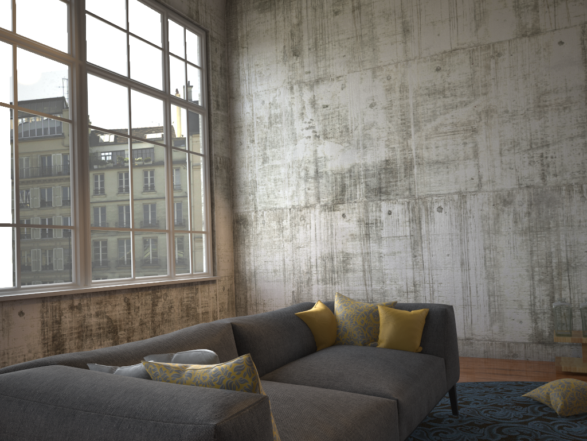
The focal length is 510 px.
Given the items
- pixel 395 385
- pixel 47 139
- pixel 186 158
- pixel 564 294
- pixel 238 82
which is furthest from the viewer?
pixel 238 82

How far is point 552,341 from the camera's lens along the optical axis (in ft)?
17.6

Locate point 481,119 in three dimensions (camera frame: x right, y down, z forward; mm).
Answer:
(2119, -1320, 5734)

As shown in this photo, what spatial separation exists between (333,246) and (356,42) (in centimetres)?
259

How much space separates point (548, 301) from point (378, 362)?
326cm

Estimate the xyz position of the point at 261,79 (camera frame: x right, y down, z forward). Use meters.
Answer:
(-0.45, -2.19, 7.07)

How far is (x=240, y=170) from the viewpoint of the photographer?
23.7ft

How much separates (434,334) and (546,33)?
152 inches

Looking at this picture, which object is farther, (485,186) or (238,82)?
(238,82)

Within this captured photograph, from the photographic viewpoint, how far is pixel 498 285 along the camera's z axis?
563 cm

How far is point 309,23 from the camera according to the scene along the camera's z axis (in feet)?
22.1

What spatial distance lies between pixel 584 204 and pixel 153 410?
205 inches

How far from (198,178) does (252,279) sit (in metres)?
1.56

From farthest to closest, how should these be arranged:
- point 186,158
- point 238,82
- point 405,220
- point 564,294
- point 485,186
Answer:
point 238,82
point 186,158
point 405,220
point 485,186
point 564,294

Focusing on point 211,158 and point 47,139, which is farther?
point 211,158

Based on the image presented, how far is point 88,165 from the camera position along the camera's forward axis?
5130 millimetres

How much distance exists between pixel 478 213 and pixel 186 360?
4.63m

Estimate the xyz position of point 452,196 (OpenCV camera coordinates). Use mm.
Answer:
(1836, -470, 5865)

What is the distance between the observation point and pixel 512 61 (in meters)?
5.59

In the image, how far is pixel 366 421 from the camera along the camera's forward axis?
7.25 ft

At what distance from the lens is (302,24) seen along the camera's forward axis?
6.79 metres

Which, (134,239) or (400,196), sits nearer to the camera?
(134,239)

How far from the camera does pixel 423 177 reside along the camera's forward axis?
6.02 m
